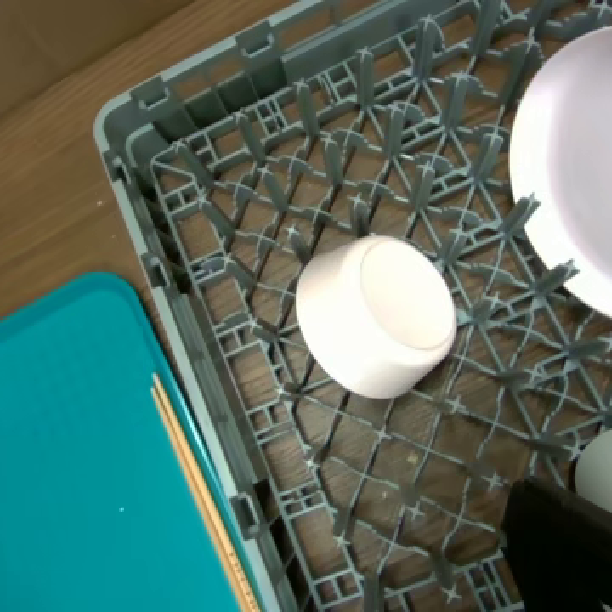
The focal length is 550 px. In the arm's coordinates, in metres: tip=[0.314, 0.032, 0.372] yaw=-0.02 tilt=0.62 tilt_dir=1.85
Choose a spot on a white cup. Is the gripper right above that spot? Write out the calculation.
White cup: at (374, 296)
Going straight down, the gripper lands at: (343, 417)
Error right in the picture: about 0.026 m
Error up in the picture: about 0.083 m
Picture right, in the arm's axes = (cos(yaw), sin(yaw)) = (cos(-0.02), sin(-0.02)) = (1.000, -0.020)
Picture up, in the arm's axes = (-sin(yaw), cos(yaw)) = (0.020, 1.000)
Move = error right * picture right + error up * picture up = 0.026 * (1.000, -0.020) + 0.083 * (0.020, 1.000) = (0.028, 0.082) m
Target = tip + move = (0.314, 0.032) + (0.028, 0.082) = (0.342, 0.114) m
Distance to move = sqrt(0.028^2 + 0.082^2) = 0.087 m
Lined up (within 0.02 m)? 0.087 >= 0.02, so no
